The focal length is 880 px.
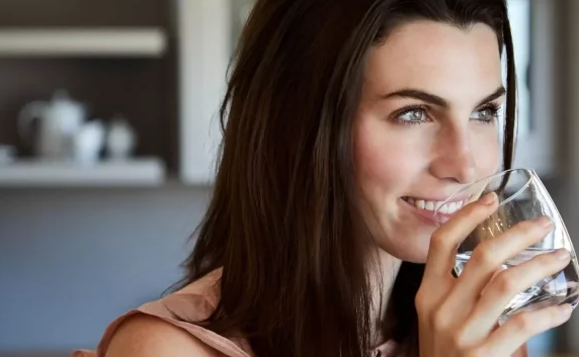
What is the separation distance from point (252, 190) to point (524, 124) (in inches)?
71.4

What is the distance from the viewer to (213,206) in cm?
120

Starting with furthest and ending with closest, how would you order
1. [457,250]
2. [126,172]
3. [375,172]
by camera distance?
[126,172] > [375,172] > [457,250]

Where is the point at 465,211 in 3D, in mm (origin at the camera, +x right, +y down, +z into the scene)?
(168, 32, 841)

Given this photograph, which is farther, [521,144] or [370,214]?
[521,144]

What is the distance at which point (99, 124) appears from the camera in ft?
8.51

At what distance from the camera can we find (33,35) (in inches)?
95.4

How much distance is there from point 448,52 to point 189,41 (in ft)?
4.93

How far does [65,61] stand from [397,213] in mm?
1962

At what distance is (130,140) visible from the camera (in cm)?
260

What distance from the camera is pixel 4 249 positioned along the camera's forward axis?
2.81m

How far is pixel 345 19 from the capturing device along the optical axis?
1072 mm

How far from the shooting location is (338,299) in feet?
3.56

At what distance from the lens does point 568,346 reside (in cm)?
292

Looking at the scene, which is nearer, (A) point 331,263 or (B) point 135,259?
(A) point 331,263

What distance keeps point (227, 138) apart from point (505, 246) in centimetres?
49

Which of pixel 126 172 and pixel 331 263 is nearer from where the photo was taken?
pixel 331 263

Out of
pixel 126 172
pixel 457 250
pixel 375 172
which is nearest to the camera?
pixel 457 250

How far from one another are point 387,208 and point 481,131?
0.17 m

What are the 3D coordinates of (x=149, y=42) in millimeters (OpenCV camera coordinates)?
(-391, -378, 2447)

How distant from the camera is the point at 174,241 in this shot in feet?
9.46

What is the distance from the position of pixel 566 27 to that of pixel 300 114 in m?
1.91

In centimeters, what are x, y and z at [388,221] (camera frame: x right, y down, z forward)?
(12, 5, 106)
